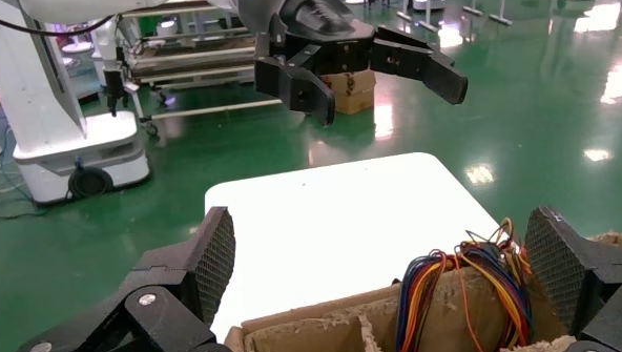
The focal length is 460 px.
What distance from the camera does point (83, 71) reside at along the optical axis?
14.110ft

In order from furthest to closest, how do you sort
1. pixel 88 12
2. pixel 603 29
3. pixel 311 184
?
1. pixel 603 29
2. pixel 311 184
3. pixel 88 12

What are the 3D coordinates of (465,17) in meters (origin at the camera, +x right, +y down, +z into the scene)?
(1.822, -1.858, 5.302)

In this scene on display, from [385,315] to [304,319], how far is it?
0.241ft

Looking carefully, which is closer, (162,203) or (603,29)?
(162,203)

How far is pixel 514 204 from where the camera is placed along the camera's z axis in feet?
7.344

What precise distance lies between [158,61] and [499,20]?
12.389ft

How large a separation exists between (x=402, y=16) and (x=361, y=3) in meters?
0.844

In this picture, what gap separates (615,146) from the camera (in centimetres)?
262.7

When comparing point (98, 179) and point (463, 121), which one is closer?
point (98, 179)

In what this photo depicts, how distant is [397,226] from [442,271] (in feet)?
1.659

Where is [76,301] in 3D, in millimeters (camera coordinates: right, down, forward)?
(-957, 515, 1931)

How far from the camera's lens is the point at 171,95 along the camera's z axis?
3883 millimetres

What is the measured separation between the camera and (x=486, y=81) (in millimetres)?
3624

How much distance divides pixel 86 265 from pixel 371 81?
2170 mm

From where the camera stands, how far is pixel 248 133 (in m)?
3.163

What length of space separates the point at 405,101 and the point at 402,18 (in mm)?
2394

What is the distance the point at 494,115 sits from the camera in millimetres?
3105

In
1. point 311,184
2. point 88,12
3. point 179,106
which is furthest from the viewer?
point 179,106

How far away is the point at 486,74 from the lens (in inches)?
148.40

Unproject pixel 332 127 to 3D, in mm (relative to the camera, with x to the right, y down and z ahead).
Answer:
(153, -325, 3132)

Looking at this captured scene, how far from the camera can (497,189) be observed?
2.360 metres

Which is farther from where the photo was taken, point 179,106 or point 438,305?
point 179,106
